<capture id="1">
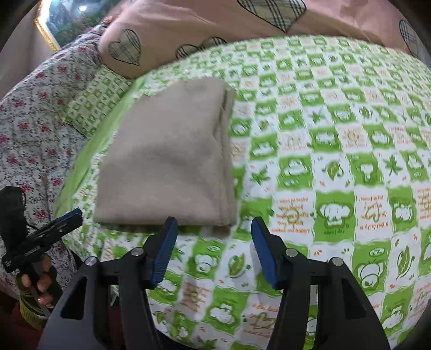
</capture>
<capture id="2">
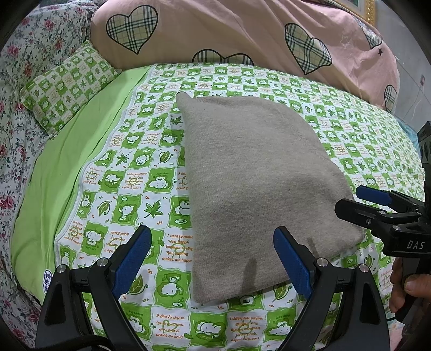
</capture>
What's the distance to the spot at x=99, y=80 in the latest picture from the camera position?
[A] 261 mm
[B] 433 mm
[B]
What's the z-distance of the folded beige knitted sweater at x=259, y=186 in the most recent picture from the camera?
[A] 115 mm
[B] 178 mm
[B]
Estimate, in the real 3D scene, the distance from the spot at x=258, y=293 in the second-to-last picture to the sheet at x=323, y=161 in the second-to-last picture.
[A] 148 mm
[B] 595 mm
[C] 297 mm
[A]
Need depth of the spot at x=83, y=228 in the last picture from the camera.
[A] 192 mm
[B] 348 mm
[A]
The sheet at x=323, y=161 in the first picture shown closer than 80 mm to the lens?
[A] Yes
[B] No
[B]
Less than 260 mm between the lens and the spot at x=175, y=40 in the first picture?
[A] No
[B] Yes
[A]
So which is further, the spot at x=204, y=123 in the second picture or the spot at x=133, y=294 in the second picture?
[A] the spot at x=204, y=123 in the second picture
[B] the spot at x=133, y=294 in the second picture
[A]
